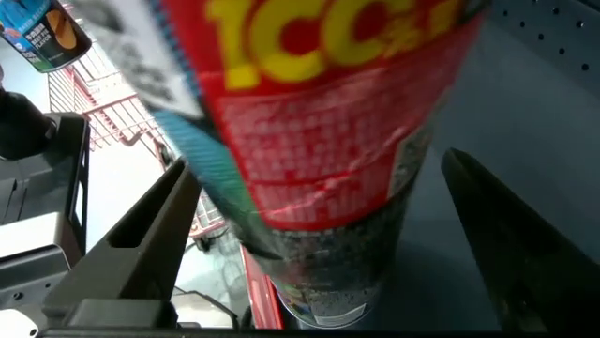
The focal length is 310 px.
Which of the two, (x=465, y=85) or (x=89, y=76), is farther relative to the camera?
(x=89, y=76)

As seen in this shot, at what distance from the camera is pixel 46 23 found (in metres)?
0.332

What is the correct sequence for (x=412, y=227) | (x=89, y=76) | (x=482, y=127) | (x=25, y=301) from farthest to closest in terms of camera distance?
(x=89, y=76)
(x=25, y=301)
(x=482, y=127)
(x=412, y=227)

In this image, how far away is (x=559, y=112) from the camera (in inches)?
9.95

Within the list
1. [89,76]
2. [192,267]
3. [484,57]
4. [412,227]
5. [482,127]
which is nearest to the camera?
[412,227]

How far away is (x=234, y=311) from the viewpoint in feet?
3.680

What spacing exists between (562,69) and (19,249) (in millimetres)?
659

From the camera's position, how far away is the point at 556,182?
21.5cm

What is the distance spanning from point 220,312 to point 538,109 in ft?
3.135

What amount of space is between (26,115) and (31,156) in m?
0.068

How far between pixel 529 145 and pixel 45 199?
0.612 metres

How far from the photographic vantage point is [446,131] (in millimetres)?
247

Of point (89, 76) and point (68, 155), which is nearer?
point (68, 155)

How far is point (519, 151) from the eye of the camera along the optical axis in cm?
23.2

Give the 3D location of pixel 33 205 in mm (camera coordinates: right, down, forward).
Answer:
(-403, 55, 468)

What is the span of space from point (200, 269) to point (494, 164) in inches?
48.26

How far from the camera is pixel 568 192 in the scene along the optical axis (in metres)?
0.210

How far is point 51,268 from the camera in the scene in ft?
1.411

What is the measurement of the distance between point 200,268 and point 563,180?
1.253m

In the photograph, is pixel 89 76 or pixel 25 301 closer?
pixel 25 301

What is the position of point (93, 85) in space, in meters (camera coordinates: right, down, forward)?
(-0.656, -0.259, 0.980)

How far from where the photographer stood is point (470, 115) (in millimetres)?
255

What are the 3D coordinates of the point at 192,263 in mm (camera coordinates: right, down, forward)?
(-441, 386, 1264)
